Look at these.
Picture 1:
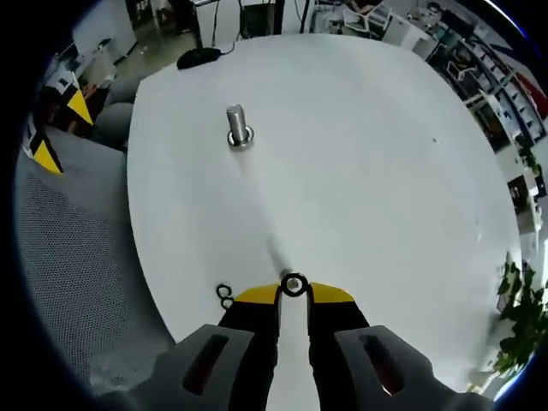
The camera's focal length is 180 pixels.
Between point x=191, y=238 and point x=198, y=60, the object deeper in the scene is point x=198, y=60.
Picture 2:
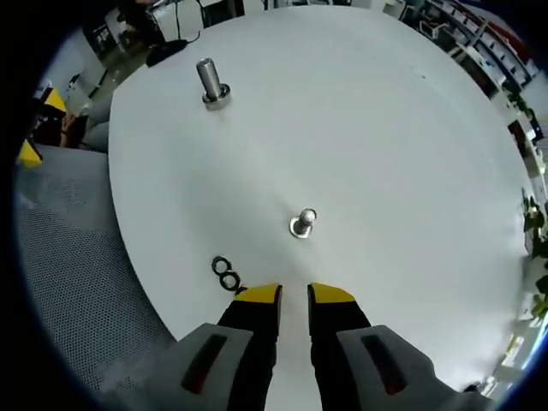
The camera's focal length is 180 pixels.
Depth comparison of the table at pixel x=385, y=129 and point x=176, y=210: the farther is the table at pixel x=385, y=129.
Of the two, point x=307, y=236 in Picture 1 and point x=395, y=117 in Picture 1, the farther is point x=395, y=117 in Picture 1.
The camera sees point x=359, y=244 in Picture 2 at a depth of 0.153 m.
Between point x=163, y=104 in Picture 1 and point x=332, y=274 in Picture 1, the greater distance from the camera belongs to point x=163, y=104 in Picture 1.
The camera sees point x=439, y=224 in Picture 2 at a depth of 0.159 m.
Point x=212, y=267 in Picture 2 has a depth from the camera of 0.145 m.
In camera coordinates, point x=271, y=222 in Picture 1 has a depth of 0.207 m.
